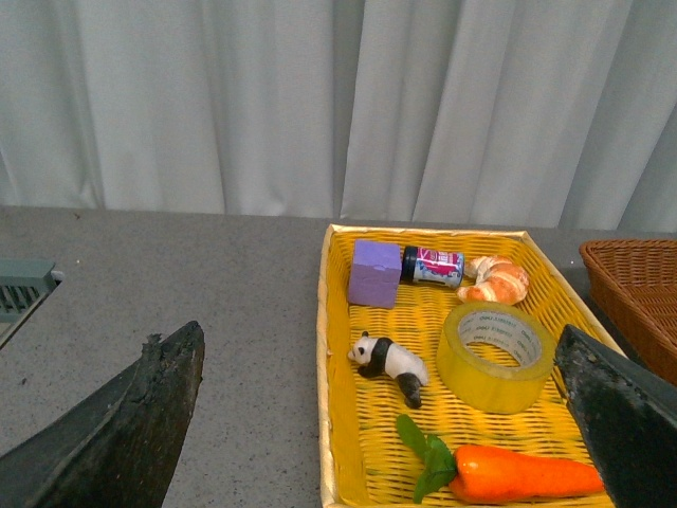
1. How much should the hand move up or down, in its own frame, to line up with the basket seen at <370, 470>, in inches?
10.2 inches down.
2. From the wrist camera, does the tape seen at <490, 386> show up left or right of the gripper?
Right.
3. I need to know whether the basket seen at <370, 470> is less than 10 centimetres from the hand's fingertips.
No.
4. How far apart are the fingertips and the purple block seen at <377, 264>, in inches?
~15.7 inches.
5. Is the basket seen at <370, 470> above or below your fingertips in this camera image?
Below.
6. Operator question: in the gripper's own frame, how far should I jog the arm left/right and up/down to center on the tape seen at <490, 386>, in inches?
5.2 inches right; 9.1 inches down.
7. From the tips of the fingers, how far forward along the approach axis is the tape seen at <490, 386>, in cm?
~20.2 centimetres.
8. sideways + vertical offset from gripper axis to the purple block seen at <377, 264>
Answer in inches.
1.4 inches right; 7.3 inches down.
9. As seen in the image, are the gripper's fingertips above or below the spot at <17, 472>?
Above.
